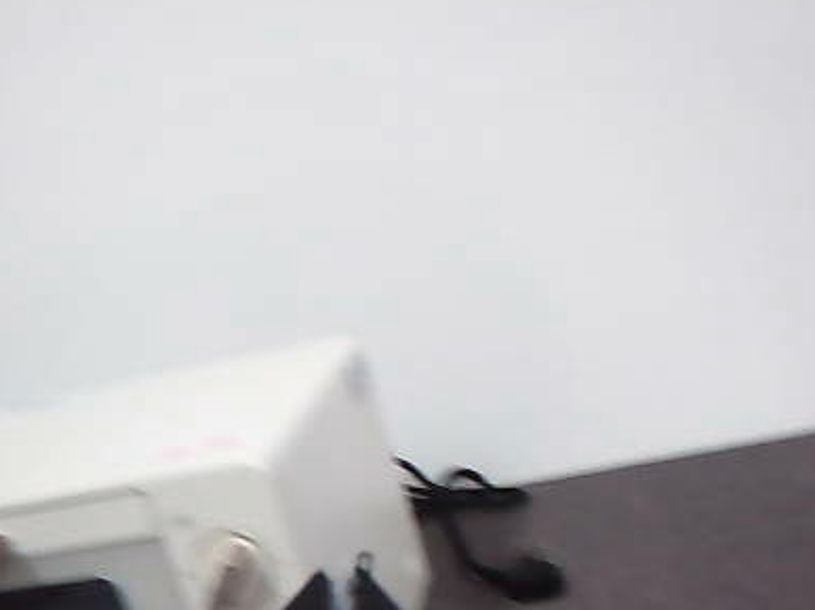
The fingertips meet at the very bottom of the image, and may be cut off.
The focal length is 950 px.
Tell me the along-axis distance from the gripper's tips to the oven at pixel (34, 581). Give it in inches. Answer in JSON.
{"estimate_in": 11.8}
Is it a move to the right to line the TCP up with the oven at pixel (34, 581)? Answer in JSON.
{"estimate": false}
